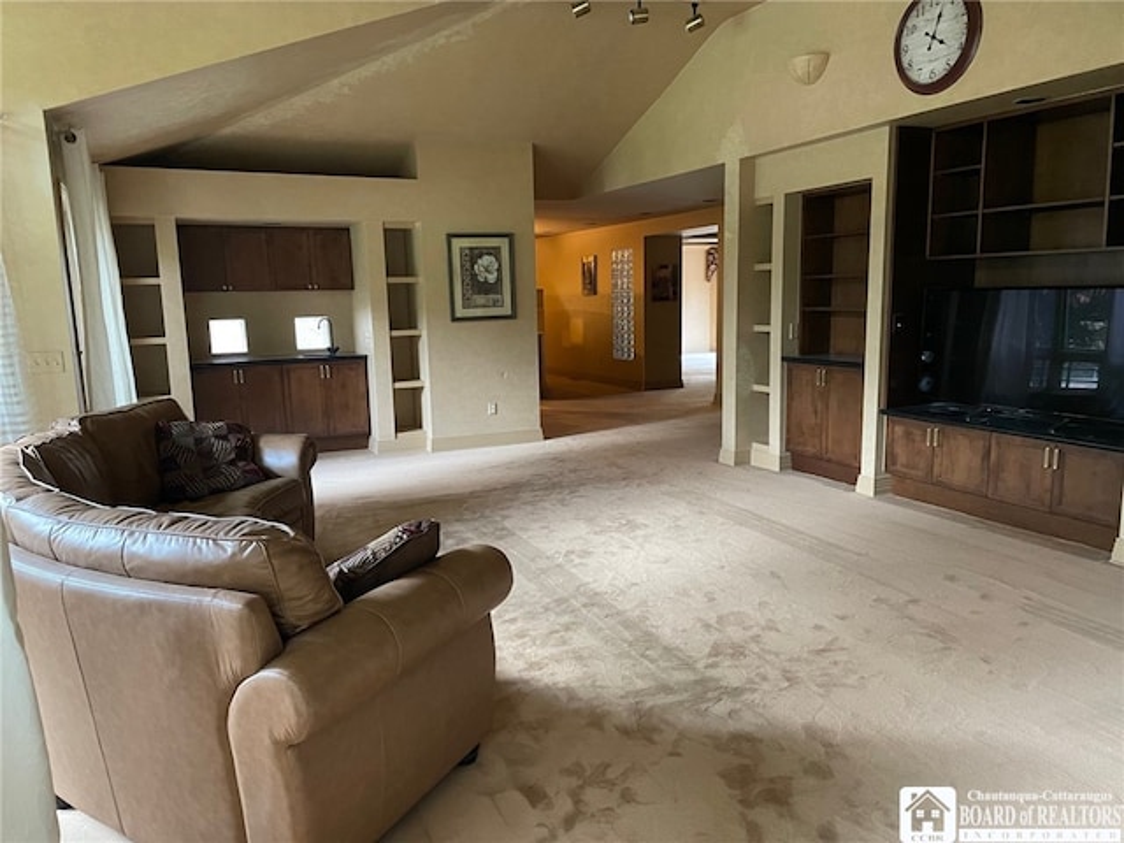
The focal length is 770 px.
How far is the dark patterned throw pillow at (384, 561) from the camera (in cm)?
220.7
